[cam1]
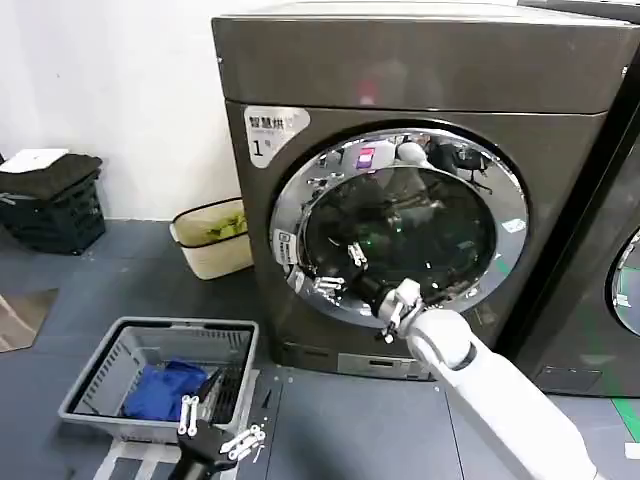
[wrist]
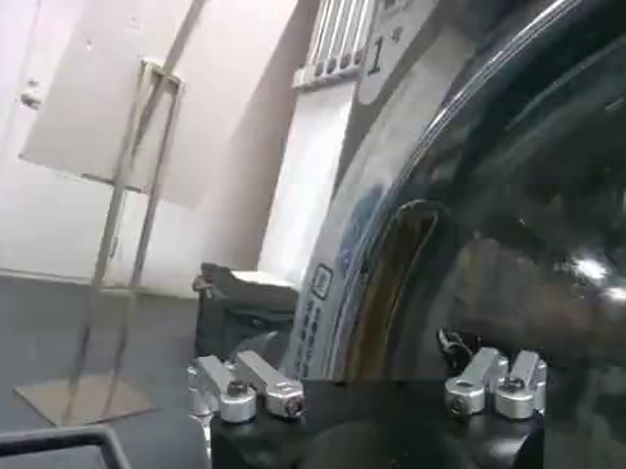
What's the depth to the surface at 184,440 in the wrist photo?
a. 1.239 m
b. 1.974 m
a

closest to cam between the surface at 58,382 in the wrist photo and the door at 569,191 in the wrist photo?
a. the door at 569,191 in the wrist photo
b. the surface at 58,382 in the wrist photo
a

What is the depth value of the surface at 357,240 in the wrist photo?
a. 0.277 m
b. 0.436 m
a

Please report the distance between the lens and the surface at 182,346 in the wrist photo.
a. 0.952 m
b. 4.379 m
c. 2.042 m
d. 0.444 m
c

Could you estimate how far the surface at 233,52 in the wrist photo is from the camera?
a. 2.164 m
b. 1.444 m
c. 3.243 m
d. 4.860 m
b

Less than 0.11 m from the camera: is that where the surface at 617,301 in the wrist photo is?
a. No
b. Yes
a

